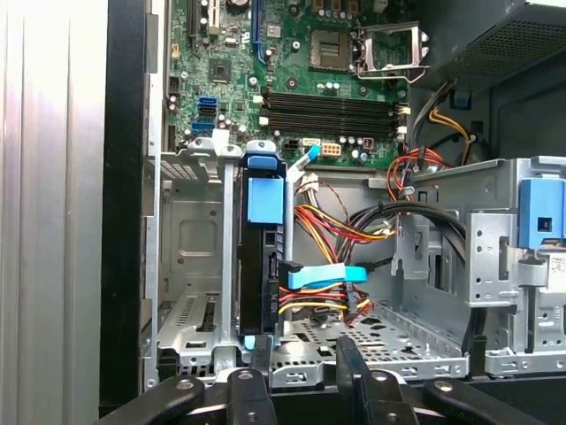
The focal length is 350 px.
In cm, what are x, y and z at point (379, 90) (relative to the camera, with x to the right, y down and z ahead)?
(10.3, -13.4, 37.1)

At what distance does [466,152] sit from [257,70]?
22.5cm

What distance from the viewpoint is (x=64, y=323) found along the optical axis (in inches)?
13.32

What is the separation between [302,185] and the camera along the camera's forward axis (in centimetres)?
34.5

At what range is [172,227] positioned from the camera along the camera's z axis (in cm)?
35.2

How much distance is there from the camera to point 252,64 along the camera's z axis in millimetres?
350

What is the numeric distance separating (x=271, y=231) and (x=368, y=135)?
20.3 cm

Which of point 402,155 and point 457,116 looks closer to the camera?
point 402,155

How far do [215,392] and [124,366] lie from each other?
10.1 cm

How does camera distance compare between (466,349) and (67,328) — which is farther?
(67,328)

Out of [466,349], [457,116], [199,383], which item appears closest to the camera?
[199,383]

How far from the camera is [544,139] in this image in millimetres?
331

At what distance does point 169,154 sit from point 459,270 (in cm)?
24.1

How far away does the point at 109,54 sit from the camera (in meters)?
0.178

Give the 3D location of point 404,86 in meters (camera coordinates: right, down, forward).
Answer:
(0.131, -0.141, 0.374)

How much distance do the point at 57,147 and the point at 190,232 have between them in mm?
152

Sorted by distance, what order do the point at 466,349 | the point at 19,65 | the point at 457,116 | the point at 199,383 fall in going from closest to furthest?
the point at 199,383 → the point at 466,349 → the point at 19,65 → the point at 457,116

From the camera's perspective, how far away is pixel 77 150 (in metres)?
0.340

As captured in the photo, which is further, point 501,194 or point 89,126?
point 89,126

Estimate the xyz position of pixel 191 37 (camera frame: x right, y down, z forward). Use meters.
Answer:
(-0.089, -0.175, 0.338)

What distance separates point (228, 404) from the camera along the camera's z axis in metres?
0.096

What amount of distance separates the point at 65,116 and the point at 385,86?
12.79 inches

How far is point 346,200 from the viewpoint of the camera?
0.379m
